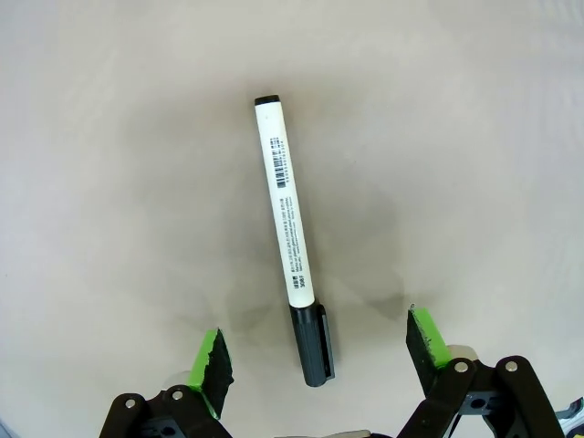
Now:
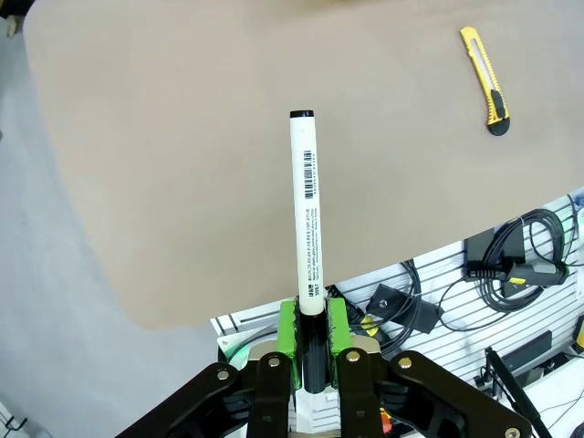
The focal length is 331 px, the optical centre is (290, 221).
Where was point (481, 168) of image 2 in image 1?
[556, 361]
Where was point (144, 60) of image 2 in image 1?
out of view
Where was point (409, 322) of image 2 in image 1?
out of view
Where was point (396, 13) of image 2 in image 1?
[524, 12]
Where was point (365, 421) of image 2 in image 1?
on the gripper
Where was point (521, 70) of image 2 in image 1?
out of view
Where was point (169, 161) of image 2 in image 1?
out of view
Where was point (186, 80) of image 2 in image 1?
out of view
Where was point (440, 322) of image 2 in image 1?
out of view
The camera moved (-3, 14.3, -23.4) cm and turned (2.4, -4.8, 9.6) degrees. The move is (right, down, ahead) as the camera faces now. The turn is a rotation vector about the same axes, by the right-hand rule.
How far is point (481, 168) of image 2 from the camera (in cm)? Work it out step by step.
Same point in image 1: (556, 361)
Lens distortion: too large to triangulate
Depth ≈ 37.9 cm
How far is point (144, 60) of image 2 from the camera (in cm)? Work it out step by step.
Same point in image 1: out of view, so can't triangulate
Depth ≈ 36.4 cm
